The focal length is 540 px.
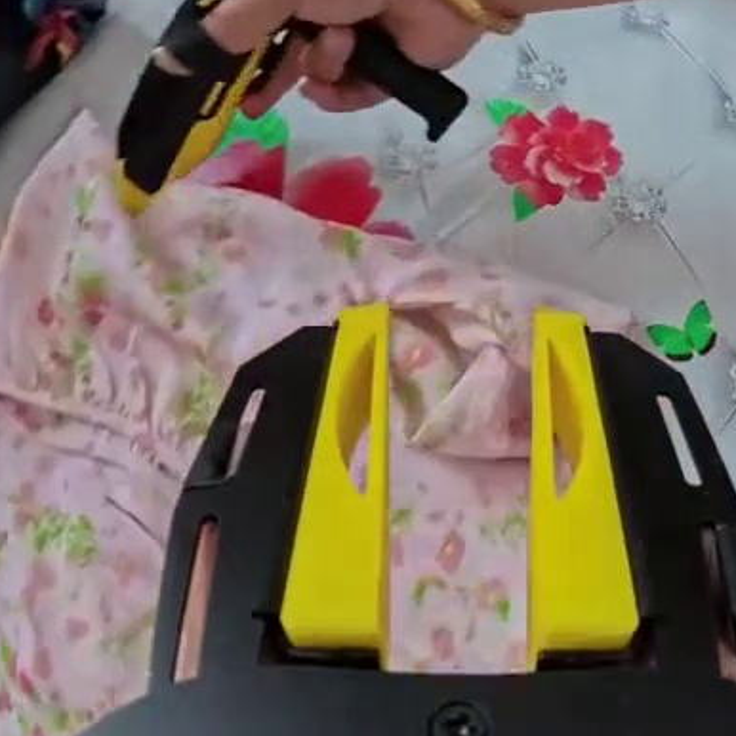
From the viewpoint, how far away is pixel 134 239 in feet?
1.176

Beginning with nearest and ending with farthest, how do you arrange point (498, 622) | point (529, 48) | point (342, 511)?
point (342, 511)
point (498, 622)
point (529, 48)

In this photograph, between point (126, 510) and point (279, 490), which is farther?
point (126, 510)

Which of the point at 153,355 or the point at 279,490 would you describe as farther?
the point at 153,355

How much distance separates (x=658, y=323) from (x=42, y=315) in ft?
1.404

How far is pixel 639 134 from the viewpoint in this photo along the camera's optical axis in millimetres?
340

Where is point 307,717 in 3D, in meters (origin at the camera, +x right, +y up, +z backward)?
(-0.008, -0.038, -0.052)

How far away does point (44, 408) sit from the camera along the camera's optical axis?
13.62 inches

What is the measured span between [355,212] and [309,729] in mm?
338

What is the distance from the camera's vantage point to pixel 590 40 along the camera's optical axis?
1.245ft

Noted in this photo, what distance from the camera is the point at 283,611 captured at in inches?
2.72

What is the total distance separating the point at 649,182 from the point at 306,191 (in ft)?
0.806

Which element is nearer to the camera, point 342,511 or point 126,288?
point 342,511

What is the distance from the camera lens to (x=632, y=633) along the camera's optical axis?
0.060 meters

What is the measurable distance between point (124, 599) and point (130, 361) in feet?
0.490

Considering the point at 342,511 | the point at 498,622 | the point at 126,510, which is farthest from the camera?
the point at 126,510

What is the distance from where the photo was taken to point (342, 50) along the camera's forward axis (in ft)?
0.683

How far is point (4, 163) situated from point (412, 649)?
1.828ft

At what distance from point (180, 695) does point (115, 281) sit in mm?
346

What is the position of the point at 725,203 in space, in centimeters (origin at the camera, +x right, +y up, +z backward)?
(25.1, 11.5, -31.2)

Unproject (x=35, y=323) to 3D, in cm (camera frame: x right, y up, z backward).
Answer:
(-25.2, 2.7, -36.8)

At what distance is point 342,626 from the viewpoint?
0.066 metres

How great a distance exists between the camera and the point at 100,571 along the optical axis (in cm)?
30.6
